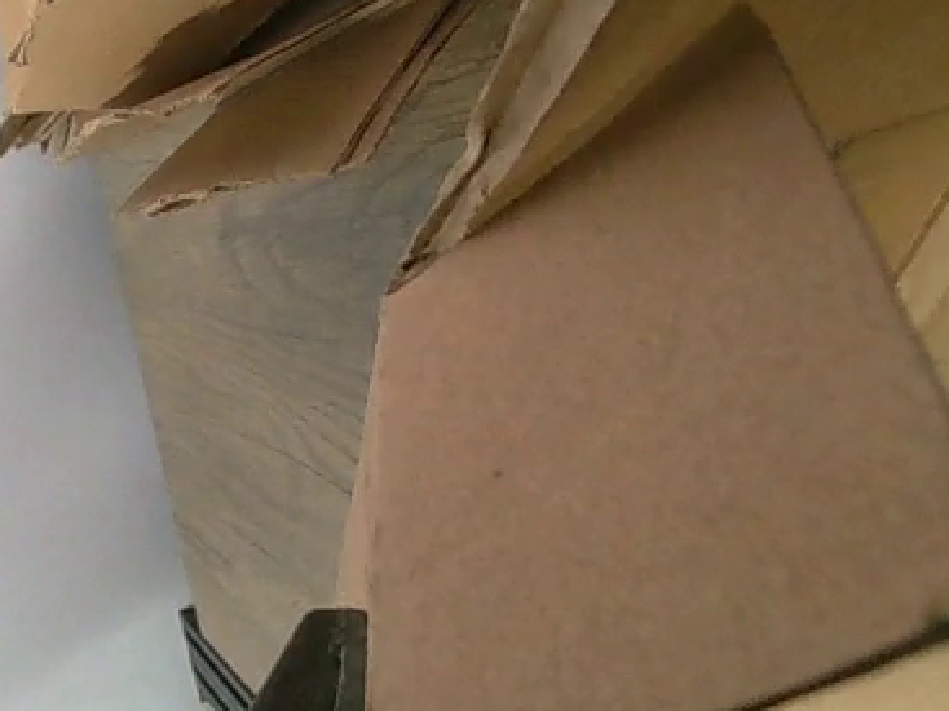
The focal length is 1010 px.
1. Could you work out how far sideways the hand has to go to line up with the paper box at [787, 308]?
28mm to the right
